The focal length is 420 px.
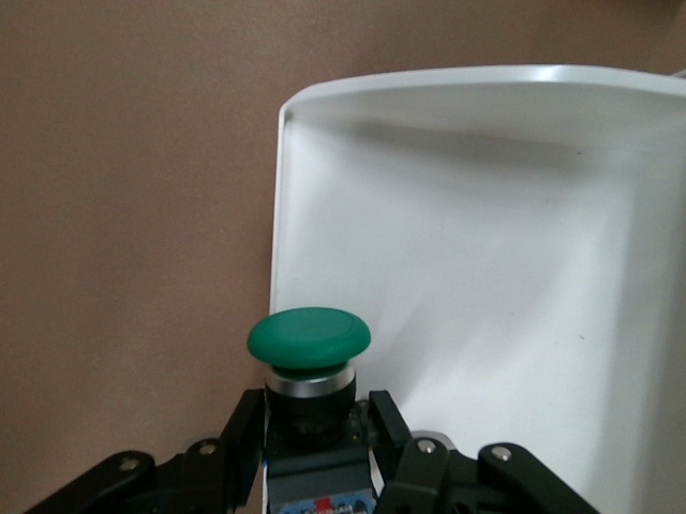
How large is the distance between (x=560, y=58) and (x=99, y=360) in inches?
12.62

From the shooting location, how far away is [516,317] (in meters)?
0.186

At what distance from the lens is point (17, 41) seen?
198 millimetres

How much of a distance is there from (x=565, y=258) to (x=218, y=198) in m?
0.174

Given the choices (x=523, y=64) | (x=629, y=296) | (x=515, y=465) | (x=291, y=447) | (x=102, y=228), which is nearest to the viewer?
(x=515, y=465)

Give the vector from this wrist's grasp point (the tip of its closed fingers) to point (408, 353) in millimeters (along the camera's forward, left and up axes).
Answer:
(28, -40, 16)

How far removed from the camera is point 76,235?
21.3cm

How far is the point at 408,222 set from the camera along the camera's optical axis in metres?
0.186

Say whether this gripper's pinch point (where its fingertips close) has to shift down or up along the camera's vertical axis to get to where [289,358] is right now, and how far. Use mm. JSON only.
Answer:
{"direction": "up", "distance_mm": 27}

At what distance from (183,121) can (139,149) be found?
2.7 cm

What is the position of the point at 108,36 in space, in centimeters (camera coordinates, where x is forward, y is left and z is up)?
(20.5, 11.8, 11.1)

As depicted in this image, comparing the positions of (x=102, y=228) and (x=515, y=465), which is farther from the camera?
(x=102, y=228)

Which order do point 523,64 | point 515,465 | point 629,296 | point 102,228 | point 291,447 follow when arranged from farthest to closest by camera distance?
point 523,64 > point 102,228 > point 629,296 > point 291,447 > point 515,465

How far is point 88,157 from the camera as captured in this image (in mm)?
210

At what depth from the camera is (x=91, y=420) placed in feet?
0.741

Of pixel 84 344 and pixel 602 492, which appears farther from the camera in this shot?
pixel 84 344

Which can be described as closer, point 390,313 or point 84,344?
point 390,313

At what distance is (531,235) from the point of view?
0.590 ft

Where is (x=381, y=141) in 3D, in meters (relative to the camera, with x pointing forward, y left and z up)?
(0.168, -0.014, 0.047)

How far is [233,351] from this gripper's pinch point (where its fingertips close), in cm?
9.0

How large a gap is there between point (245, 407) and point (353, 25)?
0.663 feet

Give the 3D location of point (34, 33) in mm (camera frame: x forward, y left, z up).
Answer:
(199, 150, 109)

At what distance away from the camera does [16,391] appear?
21.7cm

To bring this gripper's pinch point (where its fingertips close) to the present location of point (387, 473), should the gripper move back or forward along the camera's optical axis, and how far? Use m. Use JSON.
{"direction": "back", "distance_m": 0.068}

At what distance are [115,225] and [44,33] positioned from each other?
0.097m

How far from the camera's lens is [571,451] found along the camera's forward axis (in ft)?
0.618

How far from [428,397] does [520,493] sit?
9.6 cm
